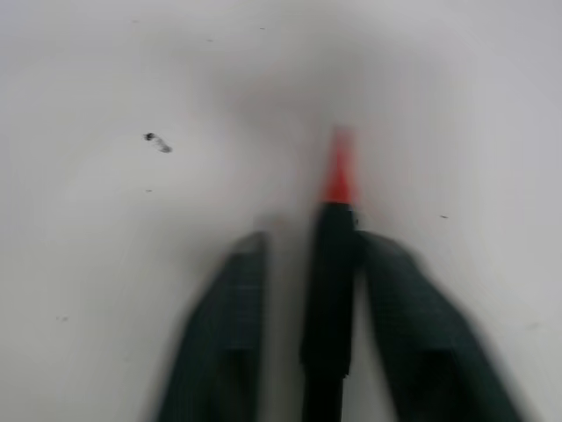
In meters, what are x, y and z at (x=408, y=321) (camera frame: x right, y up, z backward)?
(0.025, -0.021, -0.067)

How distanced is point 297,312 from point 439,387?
0.036 m

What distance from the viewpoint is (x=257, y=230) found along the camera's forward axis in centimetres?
10.3

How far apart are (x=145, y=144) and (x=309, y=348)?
80 millimetres

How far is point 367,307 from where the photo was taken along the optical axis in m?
0.083

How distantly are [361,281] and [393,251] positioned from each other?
1.4 centimetres

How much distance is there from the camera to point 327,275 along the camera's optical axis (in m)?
0.091

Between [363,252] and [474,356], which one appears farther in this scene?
[363,252]

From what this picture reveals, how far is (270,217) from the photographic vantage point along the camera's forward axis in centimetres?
10.4

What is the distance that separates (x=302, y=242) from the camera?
9.5cm

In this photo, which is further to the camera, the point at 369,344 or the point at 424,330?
the point at 369,344

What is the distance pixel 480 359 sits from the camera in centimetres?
6.1

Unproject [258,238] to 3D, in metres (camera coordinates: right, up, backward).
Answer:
(-0.005, -0.006, -0.080)

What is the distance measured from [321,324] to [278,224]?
0.031 metres

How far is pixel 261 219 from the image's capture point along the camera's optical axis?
104 millimetres

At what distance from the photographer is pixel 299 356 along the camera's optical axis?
3.39 inches

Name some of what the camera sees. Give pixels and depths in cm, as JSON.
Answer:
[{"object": "red-orange marker", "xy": [332, 255], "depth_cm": 9.2}]
